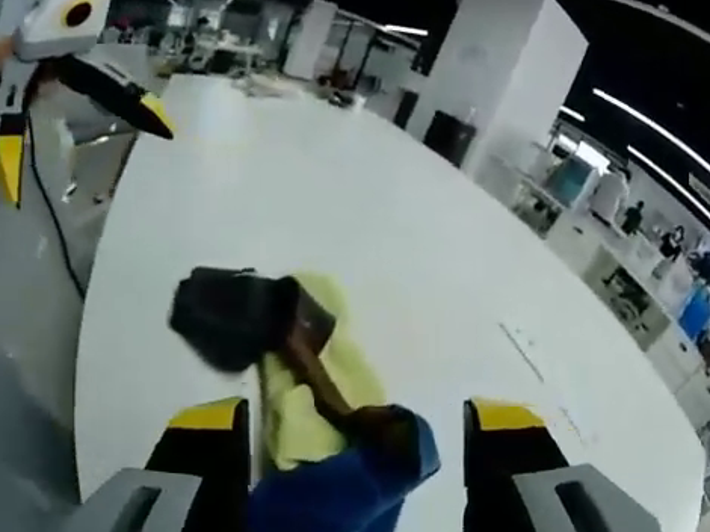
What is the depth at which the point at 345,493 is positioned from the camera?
0.176m

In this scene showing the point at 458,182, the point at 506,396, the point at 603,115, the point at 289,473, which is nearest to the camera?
the point at 289,473

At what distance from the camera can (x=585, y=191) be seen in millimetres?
1792

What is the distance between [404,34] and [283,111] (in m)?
6.299

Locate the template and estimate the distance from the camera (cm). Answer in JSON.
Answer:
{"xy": [317, 390], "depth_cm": 25.1}

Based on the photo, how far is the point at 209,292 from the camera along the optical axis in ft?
1.009

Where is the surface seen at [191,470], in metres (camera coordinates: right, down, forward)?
(-0.042, 0.053, 0.062)

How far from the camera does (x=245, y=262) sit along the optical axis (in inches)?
15.47

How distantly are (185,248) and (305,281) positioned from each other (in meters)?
0.164

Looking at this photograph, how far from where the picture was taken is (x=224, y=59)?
4211mm

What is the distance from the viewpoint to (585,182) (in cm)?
175.9

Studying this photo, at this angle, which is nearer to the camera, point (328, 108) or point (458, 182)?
point (458, 182)

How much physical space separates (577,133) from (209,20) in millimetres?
7731

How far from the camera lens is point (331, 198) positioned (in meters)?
0.623

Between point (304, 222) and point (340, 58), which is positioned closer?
point (304, 222)

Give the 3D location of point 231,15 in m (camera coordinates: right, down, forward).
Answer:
(-2.590, -5.223, 4.800)

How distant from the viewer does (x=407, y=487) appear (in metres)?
0.183

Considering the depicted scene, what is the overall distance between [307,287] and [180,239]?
0.604 feet

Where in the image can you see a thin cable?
(61, 239)
